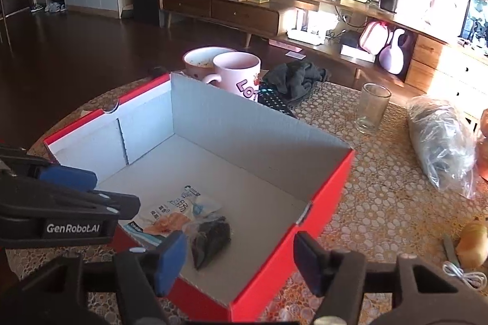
- If you set aside whichever of the small dark packet seen at (x=212, y=236) and the pink mug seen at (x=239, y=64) is farther from the camera, is the pink mug what remains? Format: JSON
- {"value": "no"}
- If two balls were rolled at equal speed straight from the camera, one to the pink mug and one to the small dark packet seen at (x=212, y=236), which object would be hit later, the small dark packet seen at (x=212, y=236) or the pink mug? Format: JSON
- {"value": "the pink mug"}
